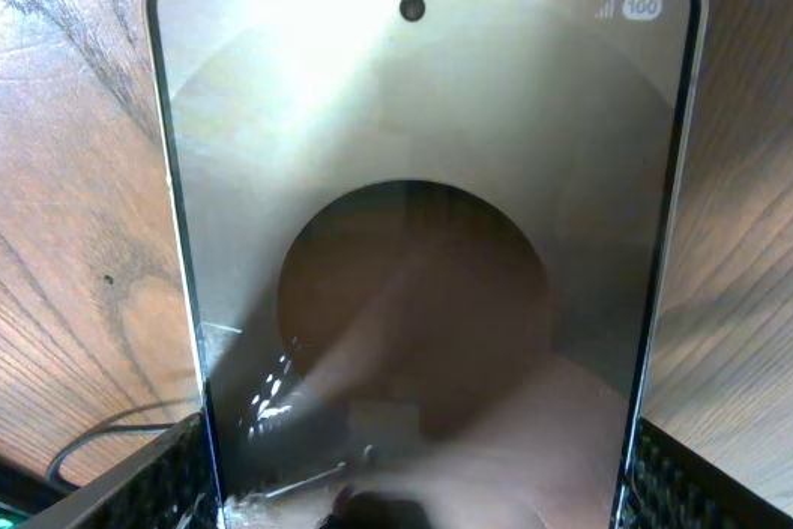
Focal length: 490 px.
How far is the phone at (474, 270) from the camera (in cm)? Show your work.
Actual size ≈ 7.8 cm
Edge pixels: (183, 270), (660, 270)
Apparent size = 660 - 183 = 477 px
Depth = focal length · actual size / apparent size = 490 · 7.8 / 477 = 8.0 cm
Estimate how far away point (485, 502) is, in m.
0.092
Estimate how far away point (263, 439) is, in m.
0.089
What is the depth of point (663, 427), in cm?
35.7
